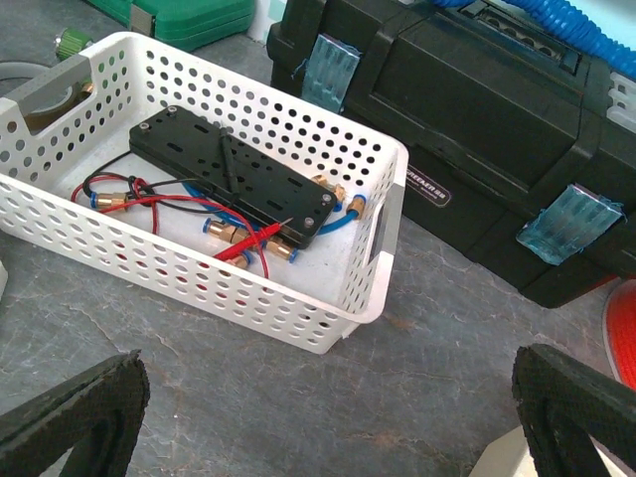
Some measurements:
The camera depth at the spot at x=512, y=358 is 366mm.
The spot at x=284, y=374 has a depth from the camera of 298mm.
The vector from the spot at x=512, y=358 to the spot at x=284, y=374 has a length of 221mm.
Taking depth into account, the spot at x=575, y=448 and the spot at x=70, y=289 are 315mm apart.
The spot at x=185, y=459 appears at a camera distance of 248mm.
